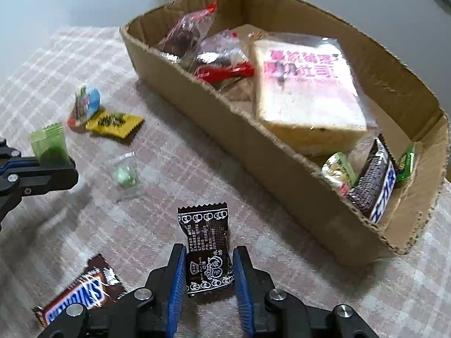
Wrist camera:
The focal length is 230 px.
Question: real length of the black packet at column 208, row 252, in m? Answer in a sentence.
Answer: At its longest, the black packet at column 208, row 252 measures roughly 0.048 metres.

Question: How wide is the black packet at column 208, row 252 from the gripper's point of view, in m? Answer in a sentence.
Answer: The black packet at column 208, row 252 has a width of 0.022 metres.

